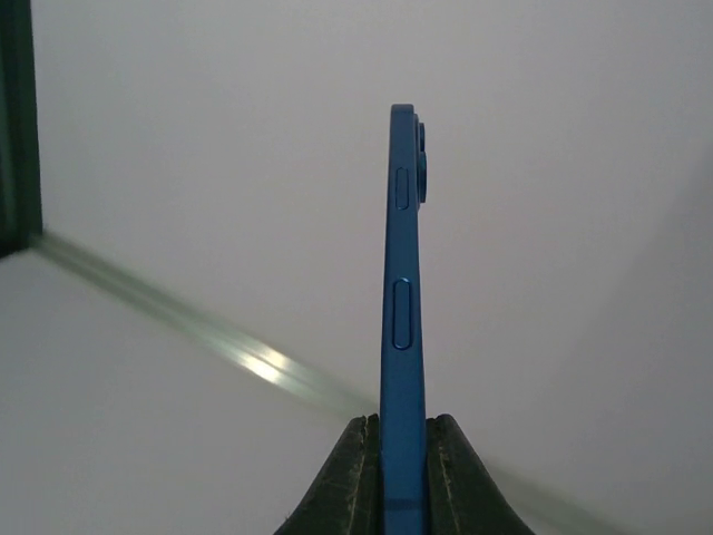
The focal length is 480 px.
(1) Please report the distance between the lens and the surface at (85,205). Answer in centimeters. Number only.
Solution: 65.8
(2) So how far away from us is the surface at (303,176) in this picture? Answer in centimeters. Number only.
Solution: 51.6
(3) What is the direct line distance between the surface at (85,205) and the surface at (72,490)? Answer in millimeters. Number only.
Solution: 364
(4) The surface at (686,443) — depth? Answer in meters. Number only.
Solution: 0.475
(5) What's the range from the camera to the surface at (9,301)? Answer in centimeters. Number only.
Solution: 60.5
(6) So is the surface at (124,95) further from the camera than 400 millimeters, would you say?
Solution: Yes.
